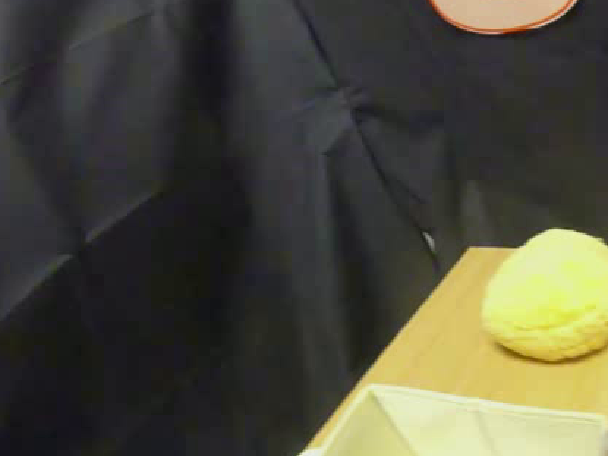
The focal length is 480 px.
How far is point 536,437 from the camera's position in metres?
0.24

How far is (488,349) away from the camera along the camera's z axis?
0.53 m

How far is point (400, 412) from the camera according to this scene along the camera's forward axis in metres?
0.32

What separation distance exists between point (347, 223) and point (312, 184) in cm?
12.3

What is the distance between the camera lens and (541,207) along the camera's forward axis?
2.736ft

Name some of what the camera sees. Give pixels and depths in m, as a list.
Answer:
- fuzzy yellow round plush [553, 295]: 0.419 m

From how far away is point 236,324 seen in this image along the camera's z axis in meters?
0.98

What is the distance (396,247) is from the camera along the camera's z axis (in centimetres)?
103.7

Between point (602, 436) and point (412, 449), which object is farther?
point (412, 449)

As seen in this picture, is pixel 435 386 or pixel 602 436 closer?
pixel 602 436

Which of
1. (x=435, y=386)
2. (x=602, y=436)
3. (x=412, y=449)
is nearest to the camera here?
(x=602, y=436)

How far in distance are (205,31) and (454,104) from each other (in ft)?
1.74

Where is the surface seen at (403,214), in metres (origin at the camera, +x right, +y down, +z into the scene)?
(0.212, -0.034, 1.028)

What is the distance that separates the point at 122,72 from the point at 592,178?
0.88m

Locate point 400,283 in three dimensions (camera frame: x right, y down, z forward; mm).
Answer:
(215, 142, 1054)

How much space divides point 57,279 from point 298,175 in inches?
20.53

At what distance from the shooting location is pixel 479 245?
1006mm

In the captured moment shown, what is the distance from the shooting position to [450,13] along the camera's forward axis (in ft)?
2.44
